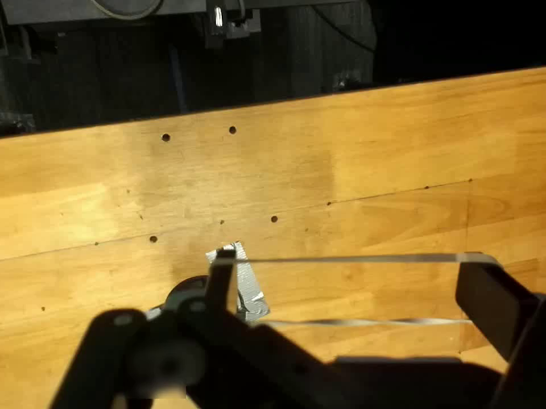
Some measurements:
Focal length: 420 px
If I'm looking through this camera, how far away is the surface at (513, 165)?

approximately 60 centimeters

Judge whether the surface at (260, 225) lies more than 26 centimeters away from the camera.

yep

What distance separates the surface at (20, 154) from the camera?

approximately 47 centimeters

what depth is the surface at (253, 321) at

approximately 60 centimeters

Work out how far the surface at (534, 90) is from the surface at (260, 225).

approximately 41 centimeters

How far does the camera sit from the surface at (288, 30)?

approximately 130 centimeters

